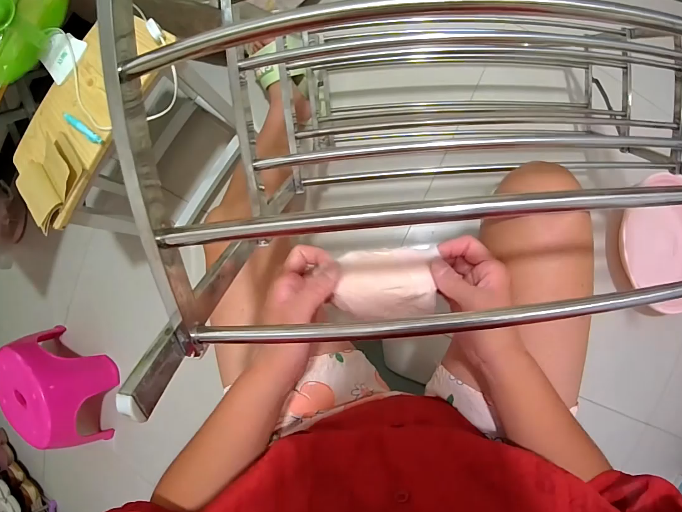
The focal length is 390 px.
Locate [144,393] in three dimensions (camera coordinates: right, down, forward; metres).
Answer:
(-0.102, 0.070, 0.171)

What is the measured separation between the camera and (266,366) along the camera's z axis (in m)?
0.306

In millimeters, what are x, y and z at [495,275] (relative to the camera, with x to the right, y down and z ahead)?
(134, 18, 316)

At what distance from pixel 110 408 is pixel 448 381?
41.02 inches

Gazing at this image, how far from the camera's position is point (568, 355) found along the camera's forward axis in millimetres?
326

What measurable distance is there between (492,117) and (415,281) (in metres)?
0.488

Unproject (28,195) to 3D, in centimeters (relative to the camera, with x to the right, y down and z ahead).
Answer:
(-50.4, -9.1, 46.1)

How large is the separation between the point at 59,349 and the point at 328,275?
1.098 metres

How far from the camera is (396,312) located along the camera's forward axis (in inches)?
13.53

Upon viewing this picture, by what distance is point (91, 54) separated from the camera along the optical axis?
0.483m

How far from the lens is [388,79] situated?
0.965m

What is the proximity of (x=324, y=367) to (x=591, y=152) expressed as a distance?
0.782m

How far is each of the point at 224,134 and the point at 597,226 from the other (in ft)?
3.023

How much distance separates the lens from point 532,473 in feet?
0.741

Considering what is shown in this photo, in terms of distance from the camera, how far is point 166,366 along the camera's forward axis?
19.5 centimetres

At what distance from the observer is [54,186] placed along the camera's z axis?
0.454 m

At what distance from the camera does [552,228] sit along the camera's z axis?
320mm
